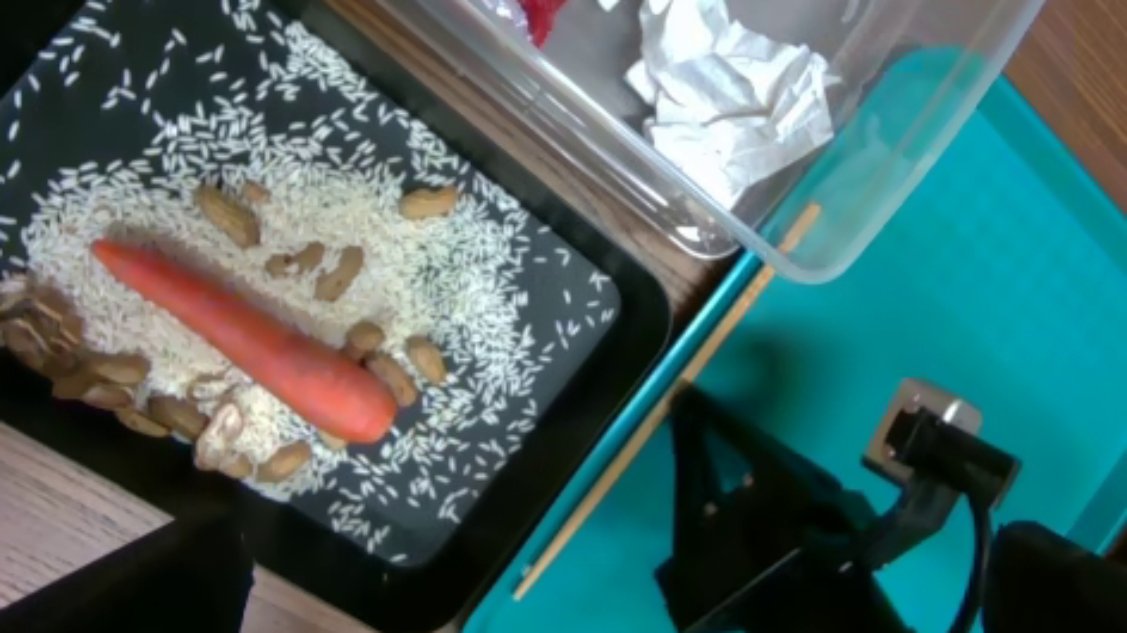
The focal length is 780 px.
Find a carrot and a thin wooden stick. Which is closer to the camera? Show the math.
Carrot: pixel (321, 383), depth ≈ 30.7 cm
Thin wooden stick: pixel (641, 438), depth ≈ 37.5 cm
Compare the depths: 30.7 < 37.5
Closer: carrot
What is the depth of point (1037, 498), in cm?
45.8
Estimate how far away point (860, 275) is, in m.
0.403
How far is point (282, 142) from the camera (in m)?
0.316
